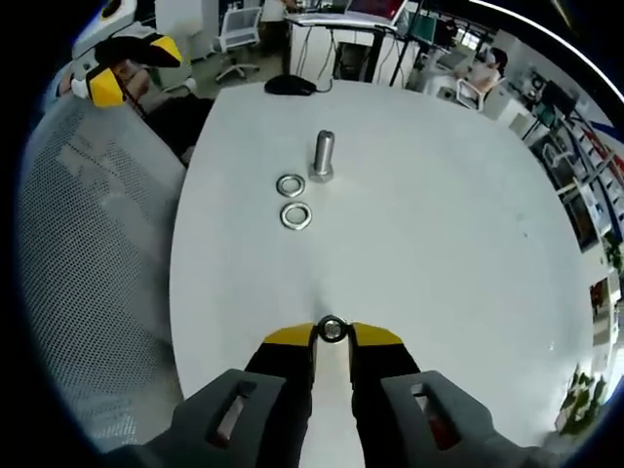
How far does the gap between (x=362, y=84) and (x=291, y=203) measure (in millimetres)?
425

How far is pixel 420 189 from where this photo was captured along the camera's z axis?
0.272m

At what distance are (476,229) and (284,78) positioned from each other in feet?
1.515

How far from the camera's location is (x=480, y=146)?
0.385 metres

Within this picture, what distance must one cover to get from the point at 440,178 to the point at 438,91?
1974mm

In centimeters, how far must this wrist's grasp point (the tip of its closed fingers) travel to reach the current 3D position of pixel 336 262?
8.5

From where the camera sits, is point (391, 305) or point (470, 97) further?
point (470, 97)

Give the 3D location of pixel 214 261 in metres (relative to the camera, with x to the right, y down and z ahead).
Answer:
(-0.120, 0.033, 0.193)

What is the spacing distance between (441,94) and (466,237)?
209.1cm

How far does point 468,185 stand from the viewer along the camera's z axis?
29.8 cm

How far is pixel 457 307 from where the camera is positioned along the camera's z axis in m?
0.197

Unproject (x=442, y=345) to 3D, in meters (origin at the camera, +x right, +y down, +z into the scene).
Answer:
(0.129, 0.128, 0.176)

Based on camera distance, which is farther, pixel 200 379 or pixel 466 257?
pixel 466 257

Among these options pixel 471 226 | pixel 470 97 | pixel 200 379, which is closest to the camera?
pixel 200 379

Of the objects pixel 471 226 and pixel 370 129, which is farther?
pixel 370 129

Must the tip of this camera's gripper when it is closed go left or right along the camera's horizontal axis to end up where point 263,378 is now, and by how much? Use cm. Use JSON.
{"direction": "left", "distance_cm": 3.3}

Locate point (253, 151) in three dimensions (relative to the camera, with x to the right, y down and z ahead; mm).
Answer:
(-106, -116, 270)

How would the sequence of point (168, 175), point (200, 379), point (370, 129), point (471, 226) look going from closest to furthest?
point (200, 379) → point (168, 175) → point (471, 226) → point (370, 129)

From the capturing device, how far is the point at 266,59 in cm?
237.7

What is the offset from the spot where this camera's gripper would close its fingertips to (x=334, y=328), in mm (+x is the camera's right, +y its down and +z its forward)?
(-6, 4, -13)

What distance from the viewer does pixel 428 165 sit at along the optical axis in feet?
0.992

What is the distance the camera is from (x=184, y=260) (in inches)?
7.38

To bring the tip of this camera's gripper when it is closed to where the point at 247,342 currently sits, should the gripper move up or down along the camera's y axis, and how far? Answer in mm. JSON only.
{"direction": "down", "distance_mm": 50}

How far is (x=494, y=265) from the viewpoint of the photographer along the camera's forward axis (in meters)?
0.230

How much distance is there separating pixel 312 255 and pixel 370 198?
10.5cm

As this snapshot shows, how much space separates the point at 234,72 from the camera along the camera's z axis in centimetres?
207.9

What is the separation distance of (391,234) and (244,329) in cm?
18.9
